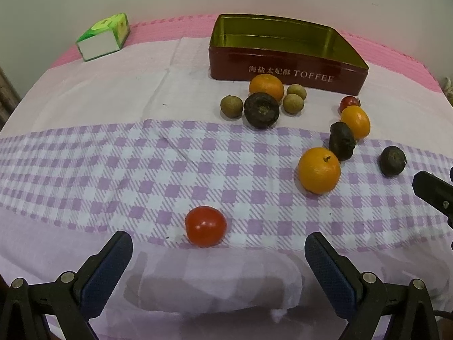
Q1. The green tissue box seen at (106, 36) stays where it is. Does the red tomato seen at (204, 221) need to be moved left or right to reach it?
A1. Left

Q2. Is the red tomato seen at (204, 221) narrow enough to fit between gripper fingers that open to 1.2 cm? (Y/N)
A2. N

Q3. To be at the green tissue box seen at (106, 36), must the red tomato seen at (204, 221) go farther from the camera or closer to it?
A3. Farther

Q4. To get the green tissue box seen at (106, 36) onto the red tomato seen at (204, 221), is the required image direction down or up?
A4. Down

